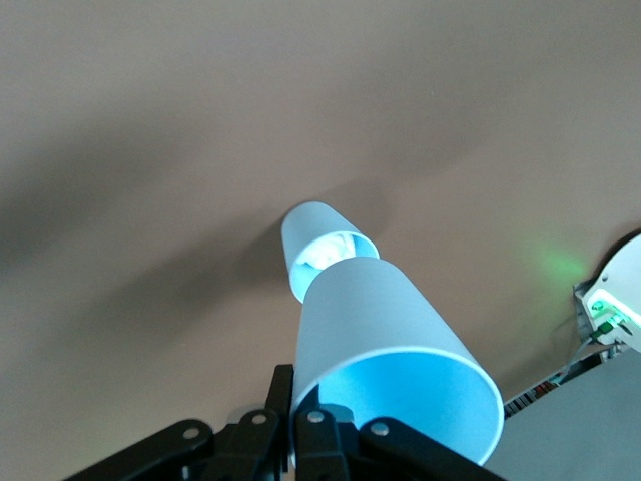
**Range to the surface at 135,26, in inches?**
10.5in

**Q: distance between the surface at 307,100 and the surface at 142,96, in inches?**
5.0in

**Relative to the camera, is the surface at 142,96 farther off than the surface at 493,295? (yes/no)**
No

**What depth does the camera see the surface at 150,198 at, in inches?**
12.9in

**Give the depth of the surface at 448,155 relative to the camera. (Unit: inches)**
15.3in

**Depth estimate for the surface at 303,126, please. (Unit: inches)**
13.1in

